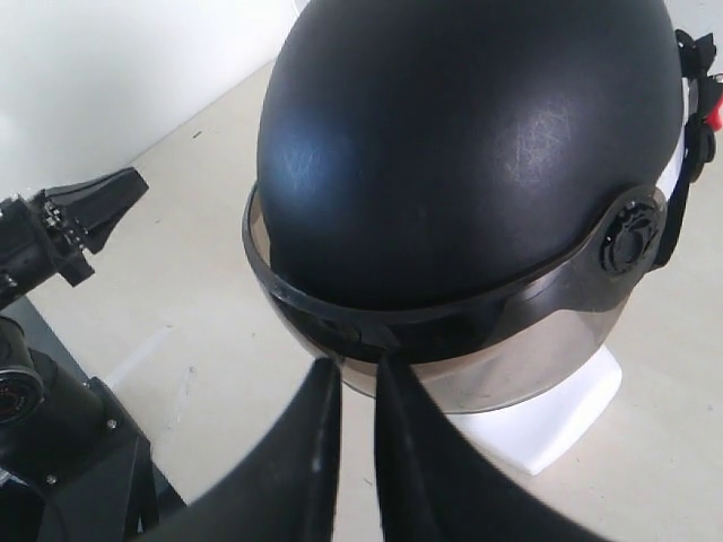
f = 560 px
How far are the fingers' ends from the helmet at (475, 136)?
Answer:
134 mm.
